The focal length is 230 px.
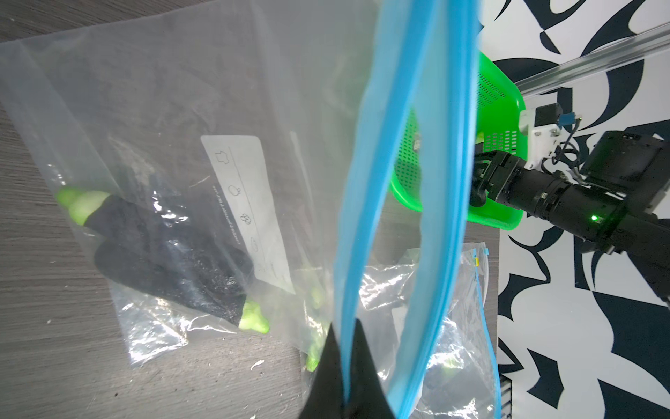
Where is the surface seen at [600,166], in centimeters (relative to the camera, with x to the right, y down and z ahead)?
(29.9, -3.7, 26.9)

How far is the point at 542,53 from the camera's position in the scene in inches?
20.36

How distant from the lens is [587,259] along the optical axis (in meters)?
0.514

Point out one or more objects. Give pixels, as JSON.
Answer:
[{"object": "clear zip-top bag", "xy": [224, 109]}]

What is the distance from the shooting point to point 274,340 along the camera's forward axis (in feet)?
0.964

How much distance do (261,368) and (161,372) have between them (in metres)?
0.102

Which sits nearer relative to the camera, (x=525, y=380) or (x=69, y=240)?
(x=69, y=240)

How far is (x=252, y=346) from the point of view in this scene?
0.280 meters

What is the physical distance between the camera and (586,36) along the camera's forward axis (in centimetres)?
46.8

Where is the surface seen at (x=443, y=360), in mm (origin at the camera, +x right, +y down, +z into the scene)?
(156, 228, 358)

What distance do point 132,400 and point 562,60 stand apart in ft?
2.978

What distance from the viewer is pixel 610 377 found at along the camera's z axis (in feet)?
1.544

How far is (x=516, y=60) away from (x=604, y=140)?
37.7 centimetres

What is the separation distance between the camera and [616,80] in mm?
496

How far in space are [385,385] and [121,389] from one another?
270 mm

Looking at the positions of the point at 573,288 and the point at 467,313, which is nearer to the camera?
the point at 467,313

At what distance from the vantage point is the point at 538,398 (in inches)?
22.01

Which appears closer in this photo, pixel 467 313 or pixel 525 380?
pixel 467 313
